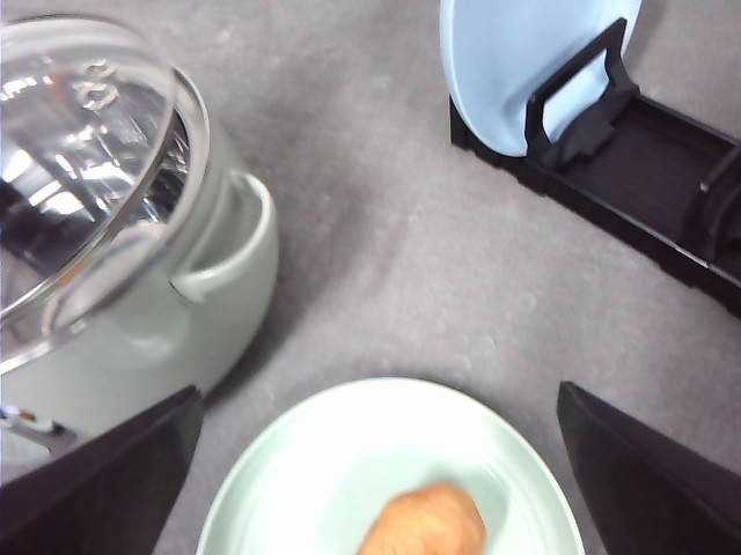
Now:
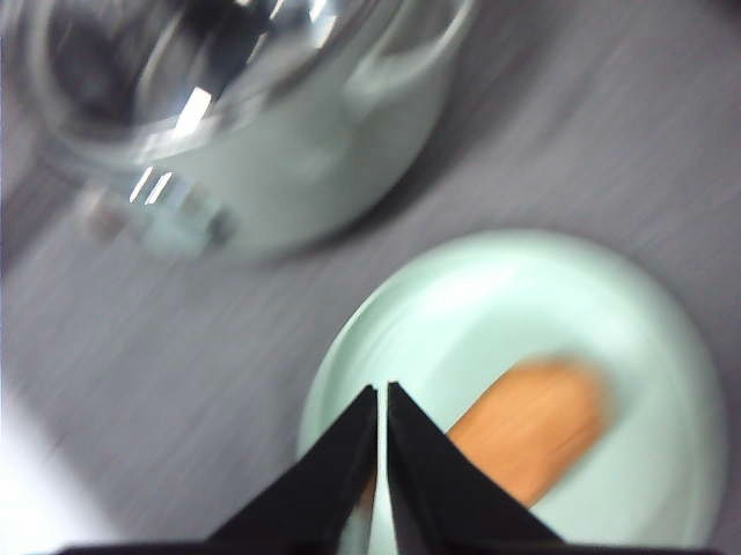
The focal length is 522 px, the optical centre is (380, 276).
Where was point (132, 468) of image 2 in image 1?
out of view
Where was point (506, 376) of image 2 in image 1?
[378, 523]
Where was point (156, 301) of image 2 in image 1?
hidden
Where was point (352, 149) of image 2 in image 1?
[191, 329]
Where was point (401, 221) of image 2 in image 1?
[258, 378]
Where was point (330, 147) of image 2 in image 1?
[167, 333]
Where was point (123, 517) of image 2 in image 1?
out of view
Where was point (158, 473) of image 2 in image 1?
out of view
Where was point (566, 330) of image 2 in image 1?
[428, 455]
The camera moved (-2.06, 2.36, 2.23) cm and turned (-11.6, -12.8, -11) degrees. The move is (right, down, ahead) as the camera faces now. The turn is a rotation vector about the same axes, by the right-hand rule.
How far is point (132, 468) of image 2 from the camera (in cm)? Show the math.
Same point in image 1: out of view, so can't triangulate
Depth ≈ 33.6 cm
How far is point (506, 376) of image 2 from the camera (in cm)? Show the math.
Same point in image 1: (378, 523)
Lens distortion: small
Without the rotation = (378, 523) rotated by (11.6, 12.8, 11) degrees = (457, 413)
Shift in x = 457 − 506 = -49 px
Pixels from centre = 457 − 380 = 77 px
Depth = (focal length × move right − pixels from centre × move ahead) ÷ shift = (522 × (-2.06) − 77 × 2.23) ÷ (-49) = (-1075.32 − 171.71) ÷ (-49) = -1247.03 ÷ (-49) = 25.4 cm
